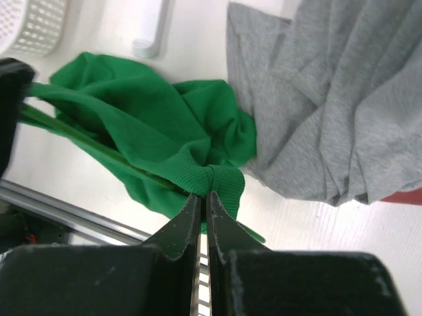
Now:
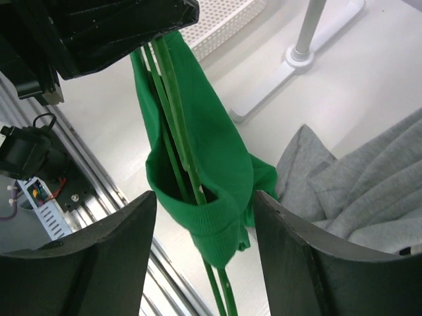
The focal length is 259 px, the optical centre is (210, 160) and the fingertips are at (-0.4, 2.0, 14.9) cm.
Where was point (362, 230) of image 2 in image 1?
[366, 101]
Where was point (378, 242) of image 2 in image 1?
[398, 113]
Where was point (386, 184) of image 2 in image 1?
[369, 11]
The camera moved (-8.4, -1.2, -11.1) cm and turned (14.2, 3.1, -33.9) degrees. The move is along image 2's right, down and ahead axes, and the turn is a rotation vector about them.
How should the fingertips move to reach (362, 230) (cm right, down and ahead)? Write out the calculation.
Same point in image 1: (366, 101)
Lens distortion: small
Corrected for the turn = (366, 101) rotated by (-14.2, -3.1, 33.9) degrees = (339, 254)
Parallax in y = 254 - 230 = 24 px
Pixels from centre = 254 - 160 = 94 px
Depth = (focal length · move down - pixels from centre · move ahead) / parallax = (259 · (-1.2) - 94 · (-11.1)) / 24 = (-310.8 - (-1043.4)) / 24 = 732.6 / 24 = 30.5 cm
Right of the camera ≈ 18.1 cm
Down from the camera ≈ 8.3 cm
From the fingertips = (right, down, depth) - fingertips = (18.1, 8.3, 30.5) - (-0.4, 2.0, 14.9) = (18.5, 6.3, 15.6) cm
Between the fingers? no
